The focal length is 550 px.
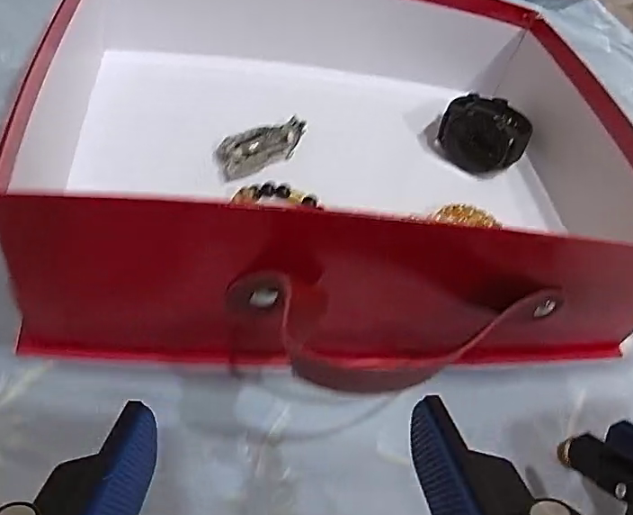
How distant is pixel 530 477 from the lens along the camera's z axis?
0.231m

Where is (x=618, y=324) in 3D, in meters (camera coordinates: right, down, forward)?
(0.168, 0.036, 0.273)

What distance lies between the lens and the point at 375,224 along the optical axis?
0.592 ft

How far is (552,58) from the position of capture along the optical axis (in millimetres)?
364

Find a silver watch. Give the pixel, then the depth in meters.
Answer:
[259, 148], 0.310 meters

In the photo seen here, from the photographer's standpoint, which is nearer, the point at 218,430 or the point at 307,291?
the point at 307,291

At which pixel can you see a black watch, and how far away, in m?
(484, 134), 0.345 m

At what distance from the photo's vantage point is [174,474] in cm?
19.5

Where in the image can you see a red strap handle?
[371, 368]

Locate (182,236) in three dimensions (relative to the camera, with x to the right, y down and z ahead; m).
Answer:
(-0.043, -0.007, 0.173)

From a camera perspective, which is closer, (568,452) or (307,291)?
(307,291)

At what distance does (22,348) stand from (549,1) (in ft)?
1.951

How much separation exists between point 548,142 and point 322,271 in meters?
0.258

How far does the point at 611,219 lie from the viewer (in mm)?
311

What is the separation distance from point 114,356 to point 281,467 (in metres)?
0.083

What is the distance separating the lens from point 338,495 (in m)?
0.206

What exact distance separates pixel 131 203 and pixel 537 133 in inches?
12.77

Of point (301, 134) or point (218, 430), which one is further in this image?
point (301, 134)

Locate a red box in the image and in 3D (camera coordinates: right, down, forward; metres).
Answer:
(344,283), at (0.010, 0.009, 0.203)

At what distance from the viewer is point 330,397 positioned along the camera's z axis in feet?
0.768

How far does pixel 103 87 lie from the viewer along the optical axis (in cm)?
32.9
